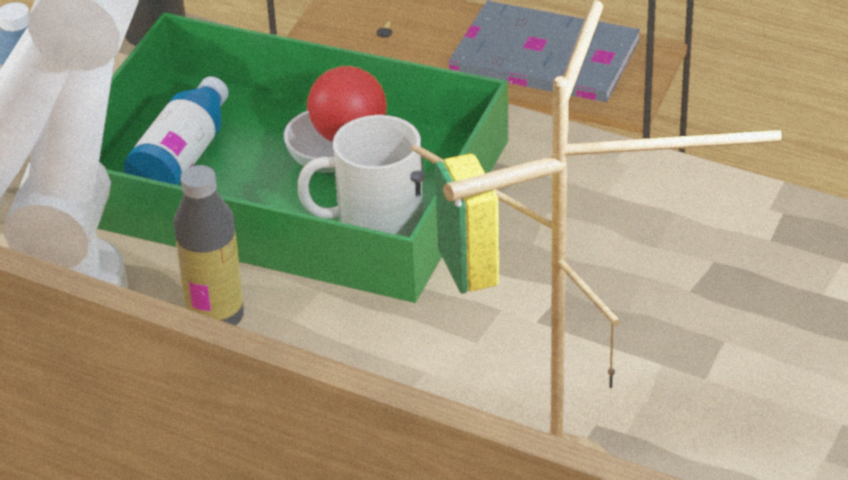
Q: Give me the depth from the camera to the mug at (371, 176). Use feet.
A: Its depth is about 6.6 ft.
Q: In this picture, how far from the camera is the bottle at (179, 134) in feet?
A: Depth: 7.0 ft.
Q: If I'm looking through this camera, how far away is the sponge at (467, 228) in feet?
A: Depth: 5.2 ft.
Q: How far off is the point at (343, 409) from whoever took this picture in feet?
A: Estimated at 4.4 ft.
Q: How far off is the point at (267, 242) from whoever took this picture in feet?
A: Depth: 6.7 ft.
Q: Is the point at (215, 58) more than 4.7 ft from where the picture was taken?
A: Yes.
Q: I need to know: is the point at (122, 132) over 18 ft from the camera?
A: No.
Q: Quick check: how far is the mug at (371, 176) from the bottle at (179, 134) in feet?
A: Somewhere around 0.8 ft.
